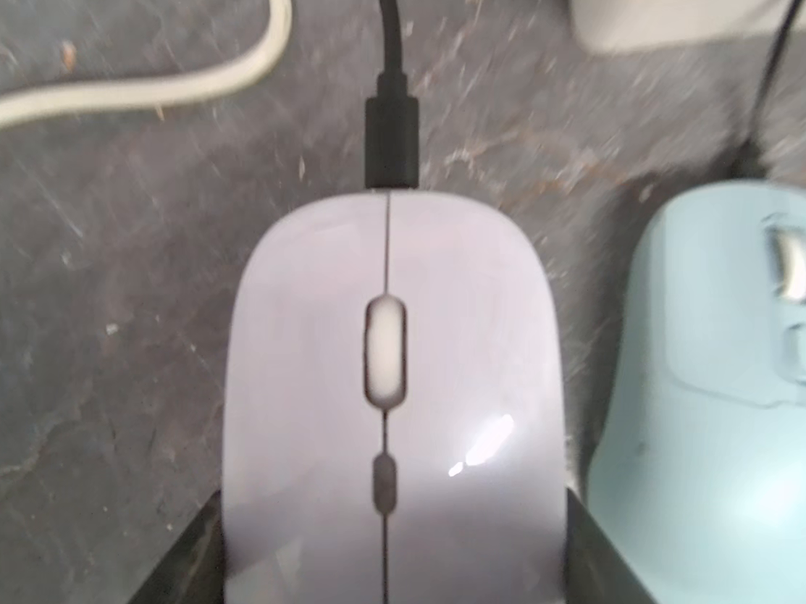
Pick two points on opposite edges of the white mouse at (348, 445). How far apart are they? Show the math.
Actual size ≈ 5.2 cm
Endpoints: (224, 445), (563, 445)
Size in pixels = 563 - 224 = 339 px
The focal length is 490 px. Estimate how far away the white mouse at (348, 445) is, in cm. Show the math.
Depth = focal length × actual size / size in pixels = 490 × 5.2 / 339 = 7.5 cm
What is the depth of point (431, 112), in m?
0.152
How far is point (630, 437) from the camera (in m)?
0.119
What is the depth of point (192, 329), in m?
0.155
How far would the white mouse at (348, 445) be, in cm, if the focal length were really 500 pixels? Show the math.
Depth = focal length × actual size / size in pixels = 500 × 5.2 / 339 = 7.7 cm
